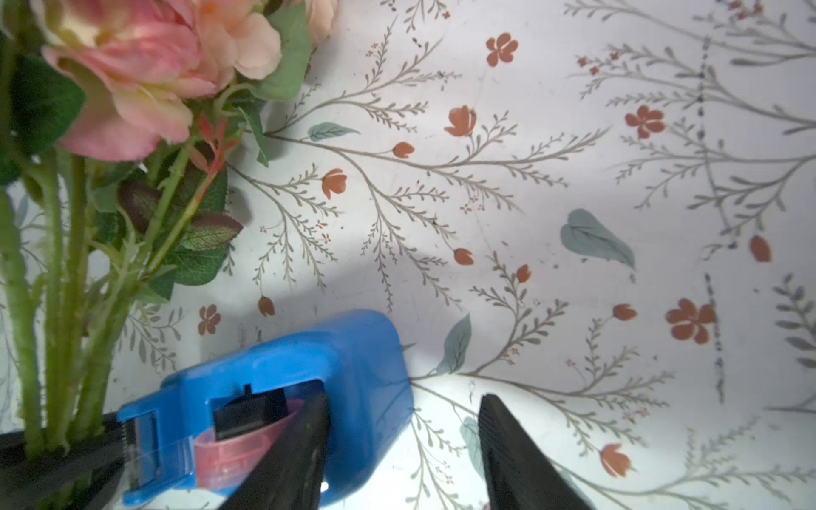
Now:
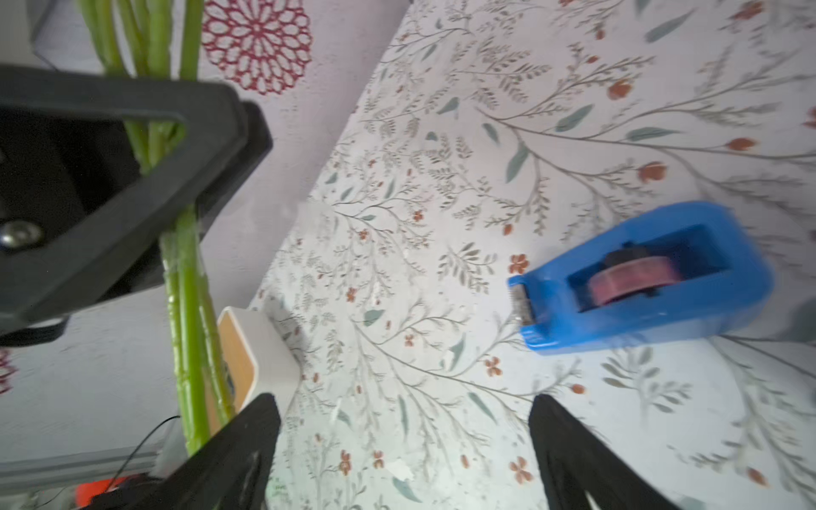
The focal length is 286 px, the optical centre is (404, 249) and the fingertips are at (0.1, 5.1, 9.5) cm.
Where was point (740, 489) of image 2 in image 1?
out of view
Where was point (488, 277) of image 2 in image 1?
[175, 345]
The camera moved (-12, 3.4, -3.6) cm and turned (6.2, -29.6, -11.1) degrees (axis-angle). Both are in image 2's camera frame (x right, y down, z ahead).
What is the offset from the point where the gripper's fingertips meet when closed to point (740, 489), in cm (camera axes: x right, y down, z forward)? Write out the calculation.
Match in image 1: out of view, so can't triangulate
Depth by eye ~ 13.6 cm
Right of the camera ~ 16.0 cm
Down from the camera ~ 10.7 cm
From the fingertips = (right, down, depth) - fingertips = (16.0, 10.7, 13.6) - (0.1, 5.1, 9.5) = (15.9, 5.6, 4.1) cm
Is that point where the fingertips would close? no
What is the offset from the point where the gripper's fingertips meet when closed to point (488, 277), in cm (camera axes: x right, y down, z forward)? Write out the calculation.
Match in image 1: (175, 345)
Lens distortion: small
Without the rotation = (175, 345) rotated by (-6.2, 29.6, 11.1) degrees = (341, 330)
Shift in x = 341 - 488 = -147 px
Pixels from centre = 341 - 404 = -63 px
Depth = (focal length * move right - pixels from centre * move ahead) / shift = (286 * (-12) - (-63) * (-3.6)) / (-147) = (-3432 - 226.8) / (-147) = -3658.8 / (-147) = 24.9 cm
Right of the camera ~ 7.4 cm
Down from the camera ~ 2.3 cm
From the fingertips = (right, down, depth) - fingertips = (7.4, 2.3, 24.9) - (0.1, 5.1, 9.5) = (7.3, -2.8, 15.4) cm
Is that point where the fingertips would close? no
